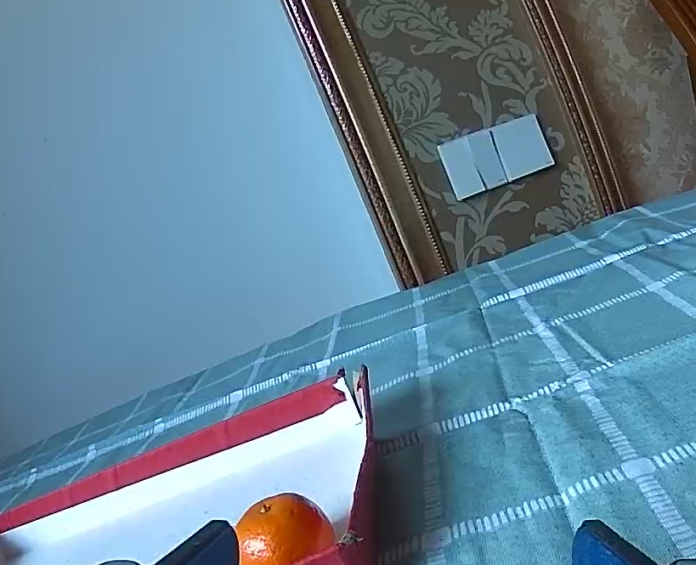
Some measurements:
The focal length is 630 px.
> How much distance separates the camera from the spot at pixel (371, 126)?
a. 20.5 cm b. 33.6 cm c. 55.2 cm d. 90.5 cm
d
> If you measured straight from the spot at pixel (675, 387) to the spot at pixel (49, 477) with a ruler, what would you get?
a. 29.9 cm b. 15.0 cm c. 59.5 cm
c
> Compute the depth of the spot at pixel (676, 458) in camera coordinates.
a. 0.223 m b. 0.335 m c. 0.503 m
a
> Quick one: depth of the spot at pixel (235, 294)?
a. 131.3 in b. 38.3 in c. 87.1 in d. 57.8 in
b
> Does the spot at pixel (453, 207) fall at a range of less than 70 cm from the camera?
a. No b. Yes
a
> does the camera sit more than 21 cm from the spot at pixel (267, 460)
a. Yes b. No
a
